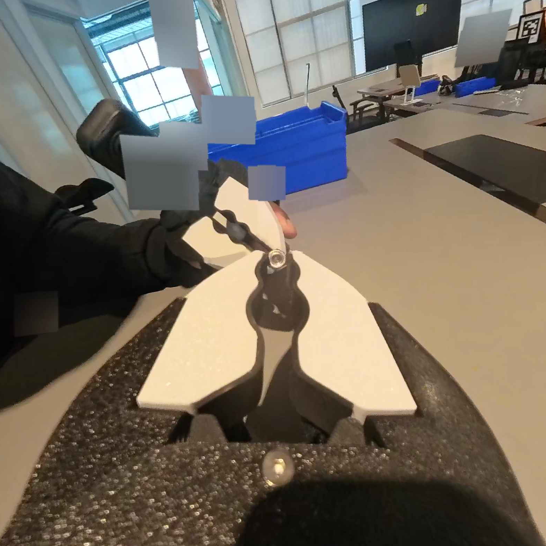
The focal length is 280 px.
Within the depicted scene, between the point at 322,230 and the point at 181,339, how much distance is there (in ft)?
0.990

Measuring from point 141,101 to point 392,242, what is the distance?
5.627 m

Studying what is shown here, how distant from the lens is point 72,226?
35.8 centimetres

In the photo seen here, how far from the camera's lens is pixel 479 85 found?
267.4cm

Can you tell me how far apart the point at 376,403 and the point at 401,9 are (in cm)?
643.1

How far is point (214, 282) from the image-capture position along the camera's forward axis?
0.331 feet

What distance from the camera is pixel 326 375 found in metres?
0.068

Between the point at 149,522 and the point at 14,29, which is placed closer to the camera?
the point at 149,522

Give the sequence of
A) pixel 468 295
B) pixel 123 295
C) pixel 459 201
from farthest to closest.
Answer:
1. pixel 123 295
2. pixel 459 201
3. pixel 468 295

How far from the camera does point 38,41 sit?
2.504 meters

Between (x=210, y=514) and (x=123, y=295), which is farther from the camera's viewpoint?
(x=123, y=295)

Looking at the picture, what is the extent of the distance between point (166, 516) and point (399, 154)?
574 mm

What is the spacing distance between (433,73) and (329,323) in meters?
6.197

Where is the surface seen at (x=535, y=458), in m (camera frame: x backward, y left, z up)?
(-0.130, -0.123, -0.087)

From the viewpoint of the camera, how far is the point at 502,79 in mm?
2713

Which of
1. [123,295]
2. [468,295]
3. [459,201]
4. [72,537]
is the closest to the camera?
[72,537]

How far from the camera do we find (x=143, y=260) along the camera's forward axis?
0.329 meters

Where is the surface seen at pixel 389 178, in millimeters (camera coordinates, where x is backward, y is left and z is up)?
(-432, -182, 146)

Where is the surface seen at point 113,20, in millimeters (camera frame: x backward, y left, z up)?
(-3652, 2072, 3276)

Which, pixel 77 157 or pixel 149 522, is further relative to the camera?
pixel 77 157

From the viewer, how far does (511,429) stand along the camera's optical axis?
0.141 meters

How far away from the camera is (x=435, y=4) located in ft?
14.312

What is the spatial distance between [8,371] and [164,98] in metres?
5.788
